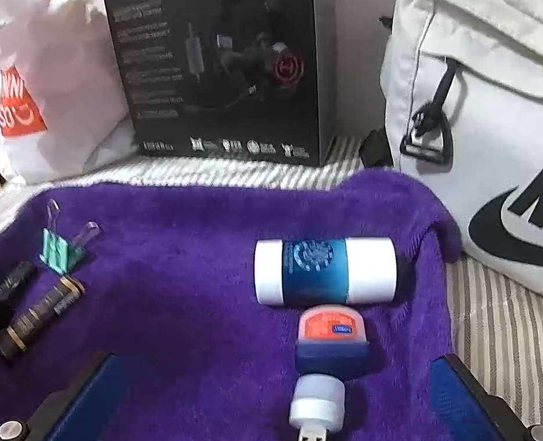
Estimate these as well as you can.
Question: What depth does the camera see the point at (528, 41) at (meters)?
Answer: 0.15

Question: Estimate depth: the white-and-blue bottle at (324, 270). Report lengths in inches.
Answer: 7

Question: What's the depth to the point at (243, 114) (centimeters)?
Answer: 33

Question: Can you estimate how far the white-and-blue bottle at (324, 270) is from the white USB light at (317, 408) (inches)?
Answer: 3

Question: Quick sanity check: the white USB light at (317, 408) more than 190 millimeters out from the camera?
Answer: No.

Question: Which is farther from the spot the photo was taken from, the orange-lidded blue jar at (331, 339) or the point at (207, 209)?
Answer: point at (207, 209)

